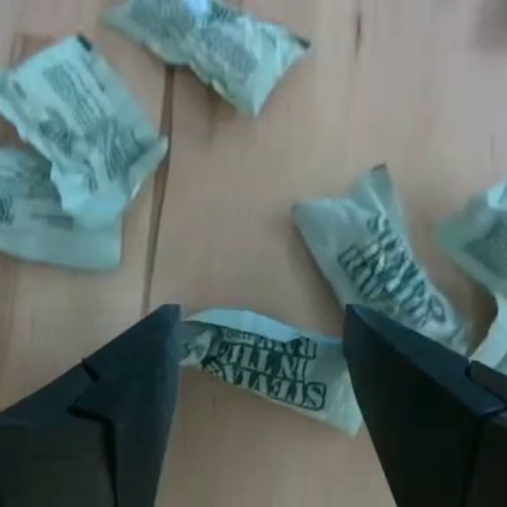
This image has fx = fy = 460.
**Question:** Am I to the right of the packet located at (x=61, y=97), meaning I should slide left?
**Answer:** Yes.

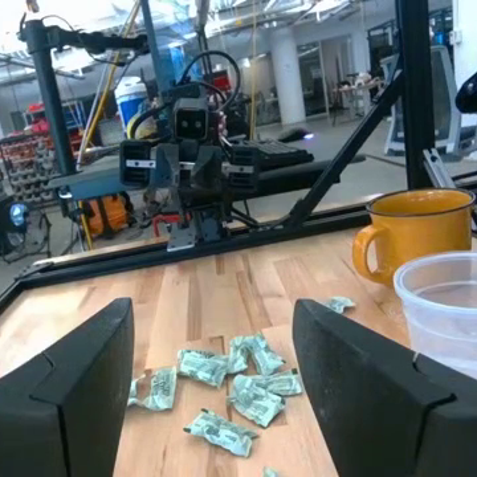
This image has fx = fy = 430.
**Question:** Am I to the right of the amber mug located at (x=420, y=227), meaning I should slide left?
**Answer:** No.

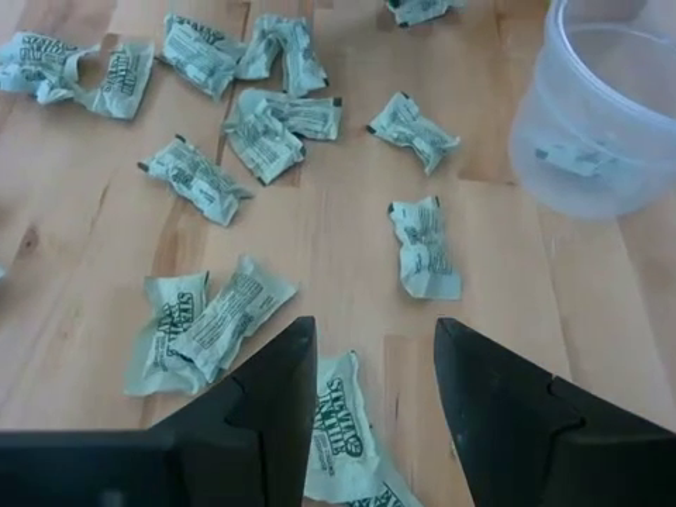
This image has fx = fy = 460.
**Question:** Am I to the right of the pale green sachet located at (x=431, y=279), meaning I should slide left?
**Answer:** No.

